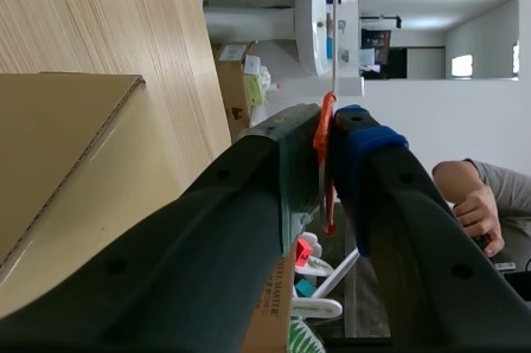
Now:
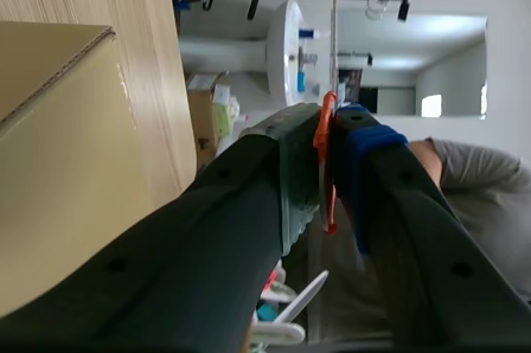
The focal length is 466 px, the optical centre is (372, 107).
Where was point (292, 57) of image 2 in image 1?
[320, 24]
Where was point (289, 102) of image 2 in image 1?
[318, 71]
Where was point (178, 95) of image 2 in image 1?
[210, 84]
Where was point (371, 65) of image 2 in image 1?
[400, 27]
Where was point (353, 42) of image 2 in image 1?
[382, 4]
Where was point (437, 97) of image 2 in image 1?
[468, 58]
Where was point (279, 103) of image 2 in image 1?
[308, 71]
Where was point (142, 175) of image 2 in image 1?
hidden
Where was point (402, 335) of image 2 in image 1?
on the gripper
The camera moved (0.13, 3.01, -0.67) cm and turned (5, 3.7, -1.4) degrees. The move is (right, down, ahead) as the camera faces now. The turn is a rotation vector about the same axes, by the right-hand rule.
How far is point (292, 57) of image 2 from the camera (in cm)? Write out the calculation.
Match in image 1: (320, 24)
Lens distortion: small
Without the rotation = (320, 24) rotated by (-5, -3.7, 1.4) degrees = (292, 63)
Shift in y = 63 - 57 = 6 px, too small to triangulate
Depth ≈ 237.2 cm
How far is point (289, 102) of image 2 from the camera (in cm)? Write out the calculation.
Match in image 1: (318, 71)
Lens distortion: small
Without the rotation = (318, 71) rotated by (-5, -3.7, 1.4) degrees = (288, 110)
Shift in y = 110 - 102 = 8 px, too small to triangulate
Depth ≈ 234.4 cm
